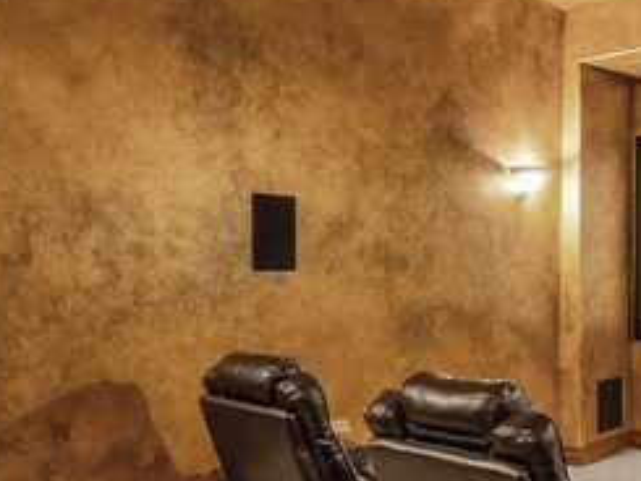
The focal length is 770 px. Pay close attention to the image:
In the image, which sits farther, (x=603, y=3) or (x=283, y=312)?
(x=603, y=3)

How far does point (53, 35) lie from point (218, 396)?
167cm

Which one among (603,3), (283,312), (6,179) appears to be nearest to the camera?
(6,179)

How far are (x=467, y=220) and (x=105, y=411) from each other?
2598 millimetres

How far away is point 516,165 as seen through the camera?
5443 millimetres

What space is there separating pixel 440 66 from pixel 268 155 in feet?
4.99

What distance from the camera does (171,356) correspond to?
12.4 feet

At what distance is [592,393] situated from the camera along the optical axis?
563 centimetres

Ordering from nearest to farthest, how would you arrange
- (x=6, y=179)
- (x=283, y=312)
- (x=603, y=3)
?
1. (x=6, y=179)
2. (x=283, y=312)
3. (x=603, y=3)

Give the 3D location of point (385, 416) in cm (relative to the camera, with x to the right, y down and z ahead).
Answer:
(21, 54, 236)

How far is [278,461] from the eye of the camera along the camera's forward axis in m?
2.77

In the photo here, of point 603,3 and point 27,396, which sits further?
point 603,3

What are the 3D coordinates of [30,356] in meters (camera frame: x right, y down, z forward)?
(-1.13, 0.48, 3.38)

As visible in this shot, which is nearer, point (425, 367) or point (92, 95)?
point (92, 95)

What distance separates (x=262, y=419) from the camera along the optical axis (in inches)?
107

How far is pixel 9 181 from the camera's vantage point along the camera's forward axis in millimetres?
3366

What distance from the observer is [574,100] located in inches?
224

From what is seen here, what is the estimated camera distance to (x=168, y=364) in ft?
12.3

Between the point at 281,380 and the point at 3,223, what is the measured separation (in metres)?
1.36

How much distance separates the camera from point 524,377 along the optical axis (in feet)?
17.7

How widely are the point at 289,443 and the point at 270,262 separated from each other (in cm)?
157

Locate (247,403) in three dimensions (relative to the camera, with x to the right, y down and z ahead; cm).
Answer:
(-24, 59, 284)

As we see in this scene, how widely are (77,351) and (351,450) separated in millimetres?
1228
